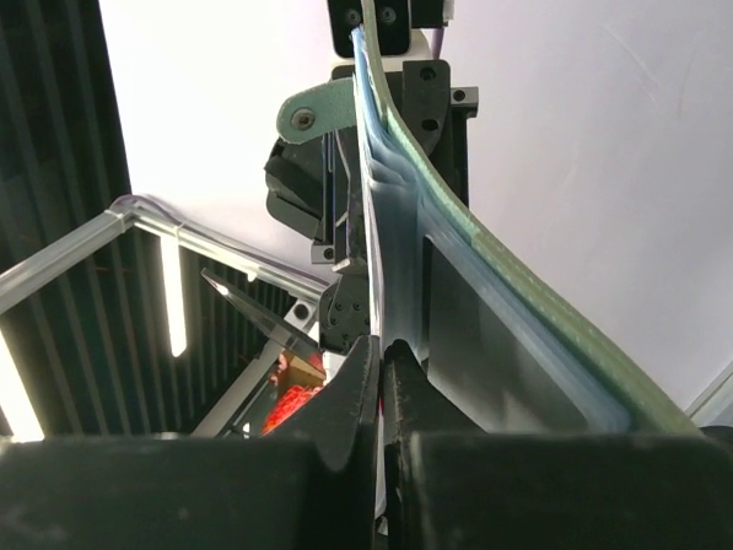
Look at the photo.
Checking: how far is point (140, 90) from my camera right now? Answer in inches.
roughly 30.1 inches
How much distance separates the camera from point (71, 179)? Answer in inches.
roughly 89.1 inches
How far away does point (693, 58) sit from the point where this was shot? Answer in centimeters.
roughly 48.1 centimeters
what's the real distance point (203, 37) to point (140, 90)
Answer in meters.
roughly 0.151 meters
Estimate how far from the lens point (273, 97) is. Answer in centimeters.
roughly 68.6 centimeters
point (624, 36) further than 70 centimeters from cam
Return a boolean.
false
